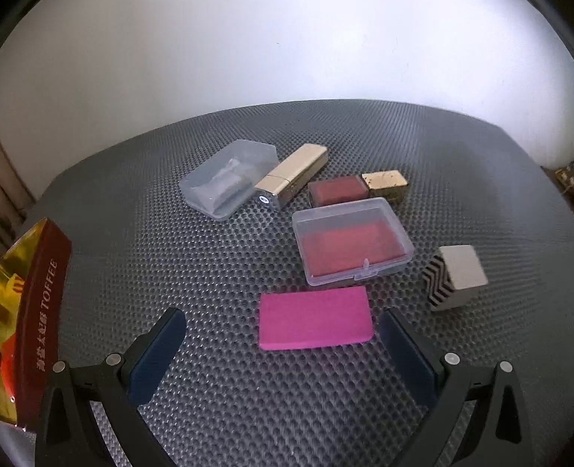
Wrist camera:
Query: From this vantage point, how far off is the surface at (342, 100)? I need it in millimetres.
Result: About 366 millimetres.
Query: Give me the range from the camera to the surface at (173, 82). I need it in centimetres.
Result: About 32.5 centimetres.
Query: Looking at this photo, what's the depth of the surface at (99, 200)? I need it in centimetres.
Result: About 25.8 centimetres.
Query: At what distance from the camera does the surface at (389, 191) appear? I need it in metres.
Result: About 0.179 metres.
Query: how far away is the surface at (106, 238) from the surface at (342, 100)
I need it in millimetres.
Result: About 432 millimetres.
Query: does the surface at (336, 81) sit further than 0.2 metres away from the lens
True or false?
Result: True.
